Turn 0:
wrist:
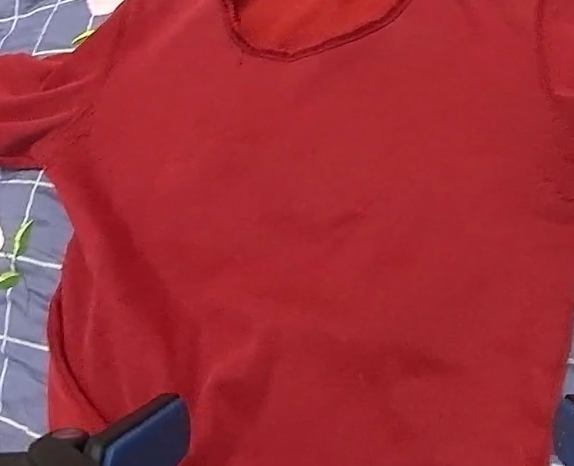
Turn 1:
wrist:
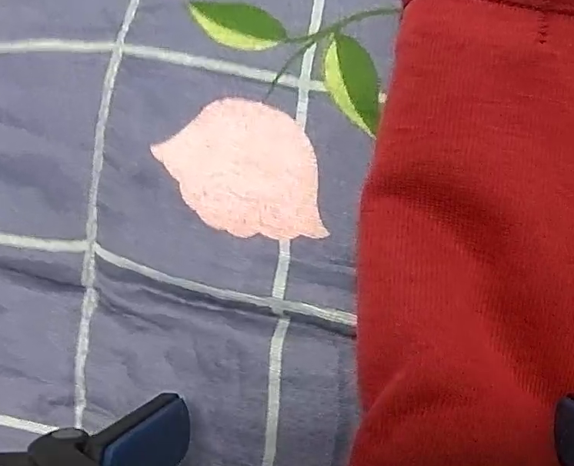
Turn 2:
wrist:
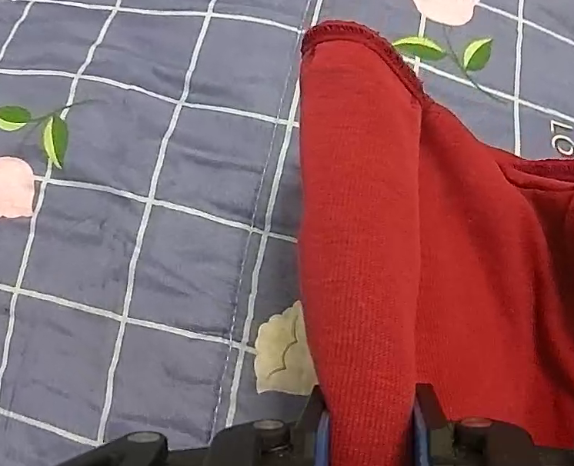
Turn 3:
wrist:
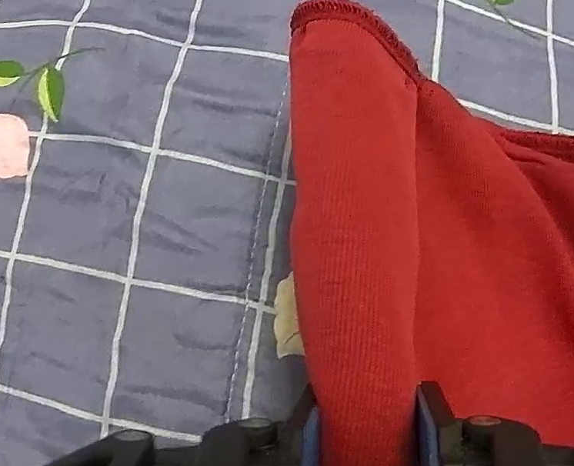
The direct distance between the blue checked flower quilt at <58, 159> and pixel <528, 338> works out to 0.249 m.
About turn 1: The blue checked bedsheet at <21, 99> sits 0.191 m from the camera.
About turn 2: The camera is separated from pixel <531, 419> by 0.197 m.
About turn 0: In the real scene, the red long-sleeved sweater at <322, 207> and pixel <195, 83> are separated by 0.155 m, point to point.
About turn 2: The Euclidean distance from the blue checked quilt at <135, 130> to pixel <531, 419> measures 0.268 m.
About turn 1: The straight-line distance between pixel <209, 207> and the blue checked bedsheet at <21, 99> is 0.088 m.
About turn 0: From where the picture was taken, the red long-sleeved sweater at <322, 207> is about 0.366 m away.
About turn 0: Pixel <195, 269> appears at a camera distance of 0.381 m.
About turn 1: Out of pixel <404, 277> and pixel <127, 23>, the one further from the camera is pixel <127, 23>.
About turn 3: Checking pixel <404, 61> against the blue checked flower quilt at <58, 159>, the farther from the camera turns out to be the blue checked flower quilt at <58, 159>.
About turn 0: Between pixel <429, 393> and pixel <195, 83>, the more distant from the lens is pixel <195, 83>.
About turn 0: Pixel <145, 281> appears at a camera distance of 0.383 m.
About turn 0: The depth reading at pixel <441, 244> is 0.334 m.
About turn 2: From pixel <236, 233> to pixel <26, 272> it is 0.127 m.
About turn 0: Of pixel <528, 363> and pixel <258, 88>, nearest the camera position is pixel <528, 363>.
